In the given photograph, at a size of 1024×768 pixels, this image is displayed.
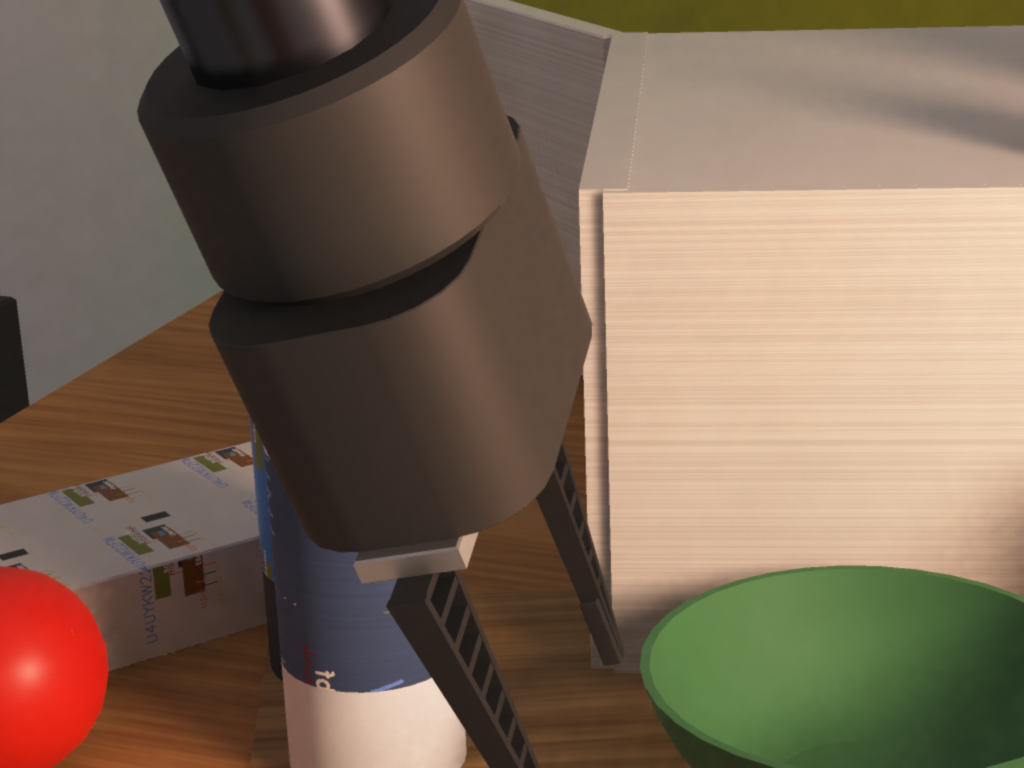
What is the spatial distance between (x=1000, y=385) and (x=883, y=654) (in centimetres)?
10.0

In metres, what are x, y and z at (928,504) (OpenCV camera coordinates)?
(0.145, 0.042, 0.716)

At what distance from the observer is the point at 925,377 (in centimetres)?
70.0

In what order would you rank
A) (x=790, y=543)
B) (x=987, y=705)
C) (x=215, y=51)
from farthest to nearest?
1. (x=790, y=543)
2. (x=987, y=705)
3. (x=215, y=51)

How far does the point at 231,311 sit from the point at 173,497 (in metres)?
0.418

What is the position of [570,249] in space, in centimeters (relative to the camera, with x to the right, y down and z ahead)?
(2.9, -6.7, 103.0)

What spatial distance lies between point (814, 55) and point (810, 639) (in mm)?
301

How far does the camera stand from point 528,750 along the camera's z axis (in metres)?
0.460

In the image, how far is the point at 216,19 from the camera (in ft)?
1.271

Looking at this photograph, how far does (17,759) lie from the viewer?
0.667 m

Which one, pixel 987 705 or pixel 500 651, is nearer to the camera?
pixel 987 705

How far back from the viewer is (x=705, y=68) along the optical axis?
2.888 feet

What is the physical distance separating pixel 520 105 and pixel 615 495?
374 mm

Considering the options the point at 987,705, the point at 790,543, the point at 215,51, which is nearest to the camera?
the point at 215,51

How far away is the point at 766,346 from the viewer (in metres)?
0.701

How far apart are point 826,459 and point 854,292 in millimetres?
61

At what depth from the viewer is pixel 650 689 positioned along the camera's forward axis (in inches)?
24.96

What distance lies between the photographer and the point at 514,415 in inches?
16.31

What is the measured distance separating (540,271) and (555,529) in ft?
0.318

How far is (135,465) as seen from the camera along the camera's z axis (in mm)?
960

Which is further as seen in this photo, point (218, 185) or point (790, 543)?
point (790, 543)

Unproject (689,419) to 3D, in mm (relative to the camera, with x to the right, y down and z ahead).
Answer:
(62, 12, 712)
